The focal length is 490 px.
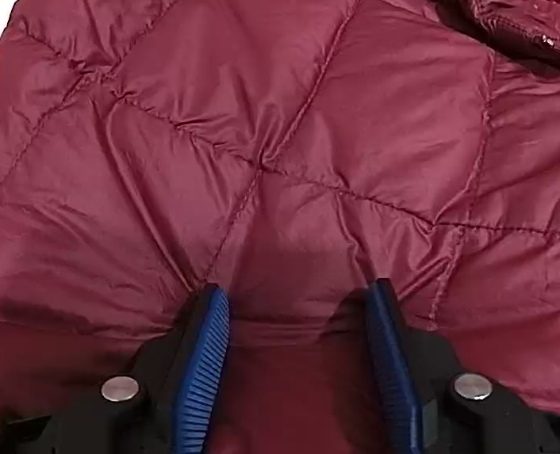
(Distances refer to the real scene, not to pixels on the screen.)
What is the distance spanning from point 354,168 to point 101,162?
0.066 m

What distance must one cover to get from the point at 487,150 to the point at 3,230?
0.135 metres

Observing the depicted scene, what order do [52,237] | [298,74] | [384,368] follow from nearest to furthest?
[384,368] < [52,237] < [298,74]

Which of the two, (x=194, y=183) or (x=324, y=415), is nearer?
(x=324, y=415)

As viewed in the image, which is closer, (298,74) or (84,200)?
(84,200)

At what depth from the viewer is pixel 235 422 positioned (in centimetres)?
9.6

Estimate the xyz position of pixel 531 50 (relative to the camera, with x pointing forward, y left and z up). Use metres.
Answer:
(0.156, -0.094, 0.064)

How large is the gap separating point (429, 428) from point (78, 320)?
0.081 meters

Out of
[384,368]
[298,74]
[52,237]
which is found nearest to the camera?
[384,368]

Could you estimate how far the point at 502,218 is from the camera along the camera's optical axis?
12.1 cm

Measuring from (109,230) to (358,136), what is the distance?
0.230 feet

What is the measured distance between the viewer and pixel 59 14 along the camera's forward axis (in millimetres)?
131

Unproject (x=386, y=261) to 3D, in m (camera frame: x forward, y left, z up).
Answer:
(0.119, -0.026, -0.009)

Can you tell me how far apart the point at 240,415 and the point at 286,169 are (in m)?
0.062

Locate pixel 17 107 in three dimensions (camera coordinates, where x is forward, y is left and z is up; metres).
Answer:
(0.120, 0.074, 0.032)

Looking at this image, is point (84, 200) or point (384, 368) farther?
point (84, 200)

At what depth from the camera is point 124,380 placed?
0.077 m

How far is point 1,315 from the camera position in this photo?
10.5cm

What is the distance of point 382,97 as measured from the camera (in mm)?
137

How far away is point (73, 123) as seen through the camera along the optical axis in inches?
4.74

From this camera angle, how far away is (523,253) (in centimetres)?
11.5

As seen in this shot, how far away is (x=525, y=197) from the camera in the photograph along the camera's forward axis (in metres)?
0.123

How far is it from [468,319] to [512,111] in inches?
2.80
